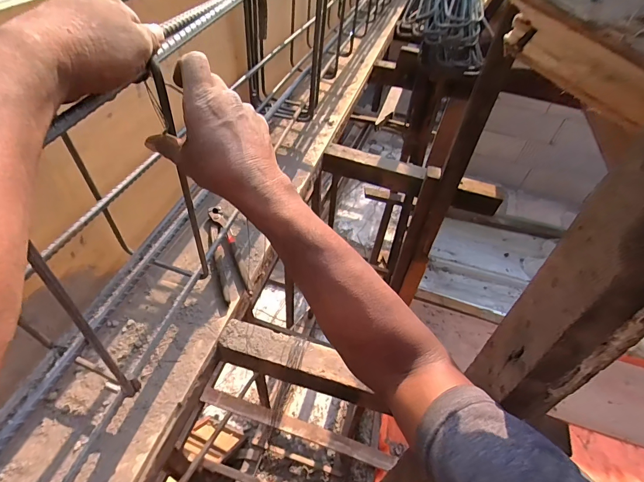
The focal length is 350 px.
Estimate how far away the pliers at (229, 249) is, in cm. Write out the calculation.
Opposite edges: (214, 206), (239, 297)
Actual size across the line of sight ≈ 17.5 cm
Apparent size = sqrt((239 - 214)^2 + (297 - 206)^2) = 94 px
Distance from the camera = focal length * actual size / apparent size = 350 * 17.5 / 94 = 65.2 cm
